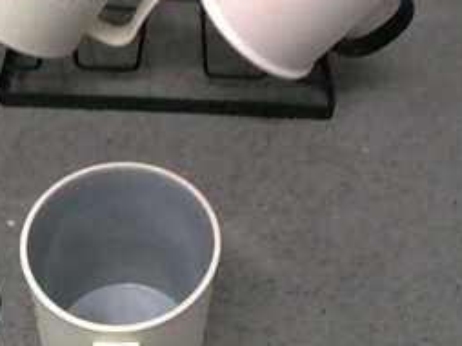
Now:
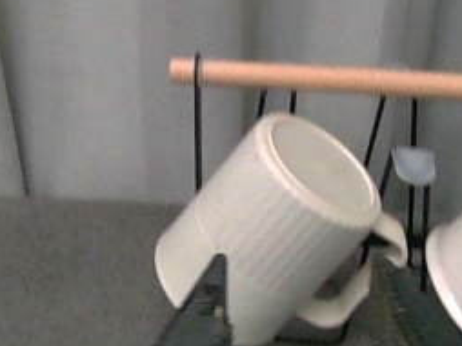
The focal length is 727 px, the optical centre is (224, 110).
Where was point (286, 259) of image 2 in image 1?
out of view
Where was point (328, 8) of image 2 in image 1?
out of view
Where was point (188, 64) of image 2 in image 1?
out of view
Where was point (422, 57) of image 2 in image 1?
out of view
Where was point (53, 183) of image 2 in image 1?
out of view
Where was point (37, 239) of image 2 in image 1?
out of view
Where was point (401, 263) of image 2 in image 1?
out of view
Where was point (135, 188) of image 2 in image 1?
out of view
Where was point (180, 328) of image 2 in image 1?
on the gripper
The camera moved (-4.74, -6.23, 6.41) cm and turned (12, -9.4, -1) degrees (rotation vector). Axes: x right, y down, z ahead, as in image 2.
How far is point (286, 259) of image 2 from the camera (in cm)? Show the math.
Match in image 1: out of view, so can't triangulate
Depth by eye ≈ 33.8 cm
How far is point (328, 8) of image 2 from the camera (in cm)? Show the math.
Match in image 1: out of view, so can't triangulate
Depth by eye ≈ 48.0 cm
